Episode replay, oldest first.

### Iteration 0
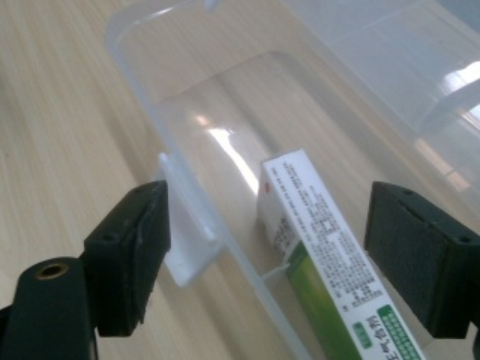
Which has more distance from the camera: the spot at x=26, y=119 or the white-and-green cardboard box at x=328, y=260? the spot at x=26, y=119
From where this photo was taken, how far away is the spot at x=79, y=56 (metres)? 0.361 m
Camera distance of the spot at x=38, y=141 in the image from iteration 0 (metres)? 0.312 m
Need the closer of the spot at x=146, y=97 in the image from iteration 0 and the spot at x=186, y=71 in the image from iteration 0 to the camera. the spot at x=146, y=97 in the image from iteration 0

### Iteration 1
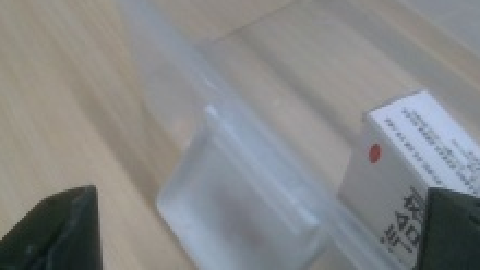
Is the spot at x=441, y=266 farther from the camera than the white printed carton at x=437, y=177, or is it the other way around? the white printed carton at x=437, y=177

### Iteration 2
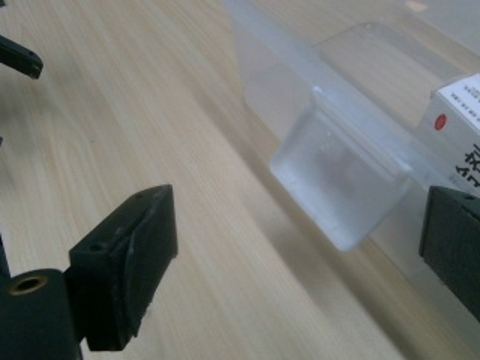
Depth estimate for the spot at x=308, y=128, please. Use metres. 0.167 m
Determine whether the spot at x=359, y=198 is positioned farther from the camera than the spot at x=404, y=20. no
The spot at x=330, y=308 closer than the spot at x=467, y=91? no
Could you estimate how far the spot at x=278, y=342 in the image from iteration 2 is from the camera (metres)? 0.191 m

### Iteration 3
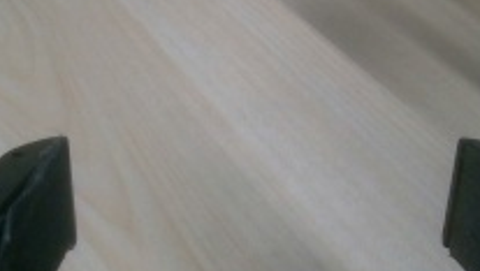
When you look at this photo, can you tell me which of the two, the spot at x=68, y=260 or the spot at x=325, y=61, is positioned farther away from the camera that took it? the spot at x=325, y=61
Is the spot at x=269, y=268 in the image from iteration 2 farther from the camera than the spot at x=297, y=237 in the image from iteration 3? yes
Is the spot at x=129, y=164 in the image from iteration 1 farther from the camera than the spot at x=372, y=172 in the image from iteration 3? yes
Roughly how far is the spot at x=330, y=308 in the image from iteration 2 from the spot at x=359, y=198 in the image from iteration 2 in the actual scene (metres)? 0.084 m
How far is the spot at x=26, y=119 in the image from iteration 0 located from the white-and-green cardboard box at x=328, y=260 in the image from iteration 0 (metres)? 0.320 m
